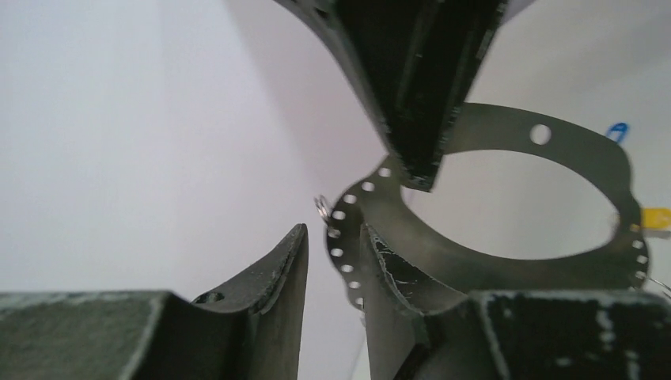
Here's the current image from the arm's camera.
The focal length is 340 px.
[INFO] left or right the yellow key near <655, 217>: right
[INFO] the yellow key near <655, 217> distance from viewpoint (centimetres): 33.9
